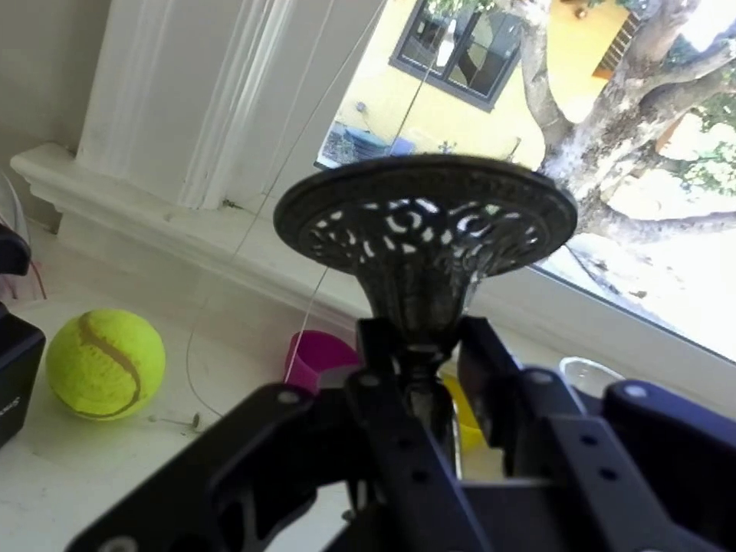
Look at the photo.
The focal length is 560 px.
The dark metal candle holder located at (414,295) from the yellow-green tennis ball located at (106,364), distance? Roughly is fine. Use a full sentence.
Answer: From the dark metal candle holder located at (414,295) to the yellow-green tennis ball located at (106,364) it is 8 in.
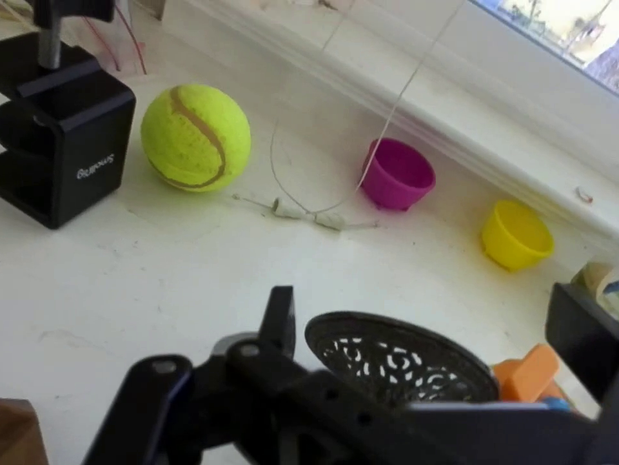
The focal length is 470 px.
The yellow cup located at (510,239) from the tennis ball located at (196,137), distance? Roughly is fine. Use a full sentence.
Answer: From the yellow cup located at (510,239) to the tennis ball located at (196,137) it is 10 in.
